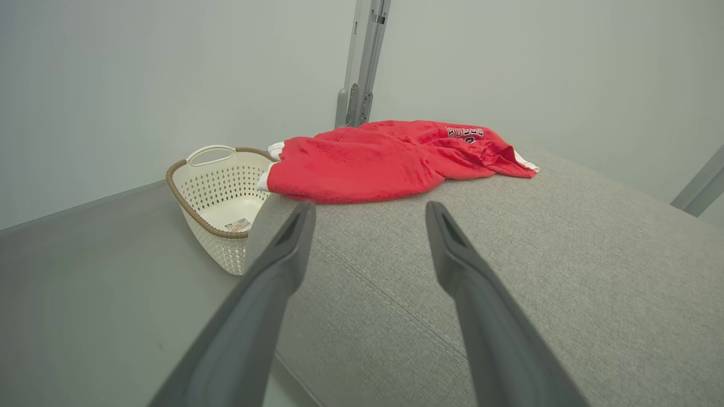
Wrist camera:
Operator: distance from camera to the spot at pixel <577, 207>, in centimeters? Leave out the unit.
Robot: 32.7
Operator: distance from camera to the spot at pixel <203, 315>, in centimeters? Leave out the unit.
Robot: 43.4
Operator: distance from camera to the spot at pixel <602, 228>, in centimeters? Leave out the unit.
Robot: 29.8
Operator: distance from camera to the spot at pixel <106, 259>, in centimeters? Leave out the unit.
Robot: 46.7
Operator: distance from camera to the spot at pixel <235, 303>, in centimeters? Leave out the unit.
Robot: 6.7
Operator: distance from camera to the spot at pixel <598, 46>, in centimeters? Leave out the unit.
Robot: 58.8
